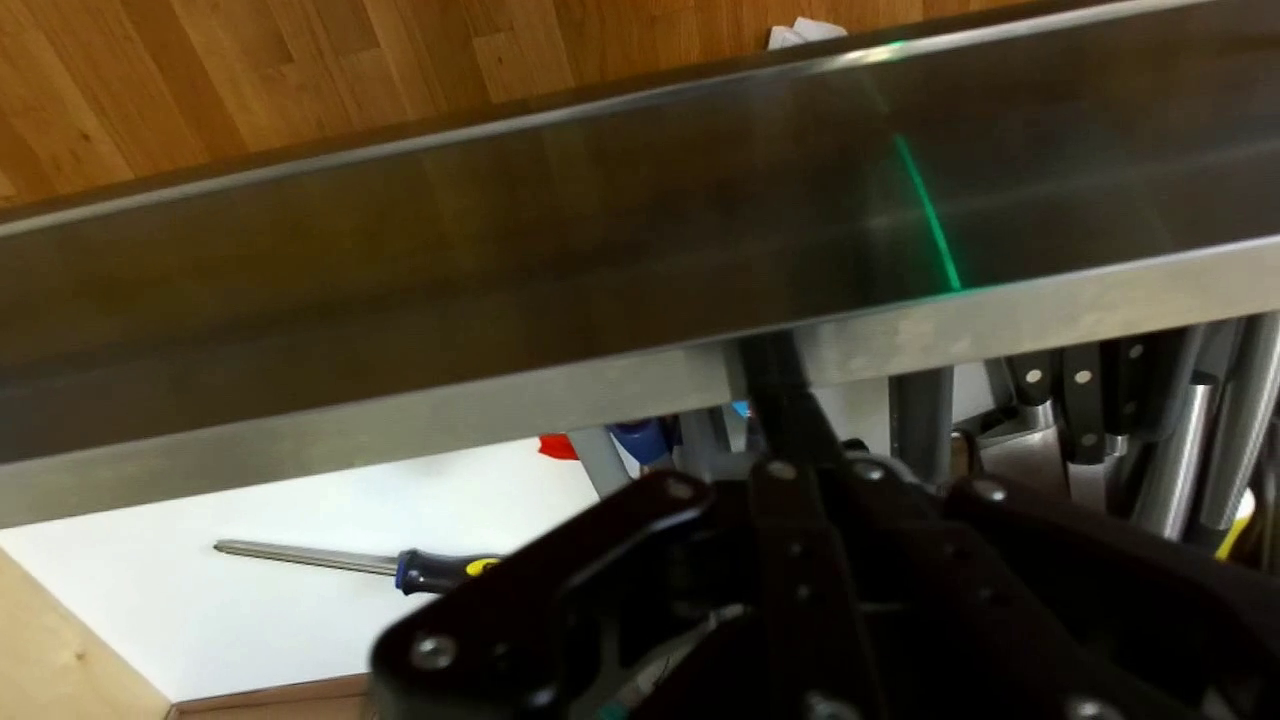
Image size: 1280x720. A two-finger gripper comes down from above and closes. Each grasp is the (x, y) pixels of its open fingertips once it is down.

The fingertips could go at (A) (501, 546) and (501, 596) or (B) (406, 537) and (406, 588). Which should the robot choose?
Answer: B

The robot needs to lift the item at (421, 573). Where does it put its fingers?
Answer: [[343, 587], [351, 527]]

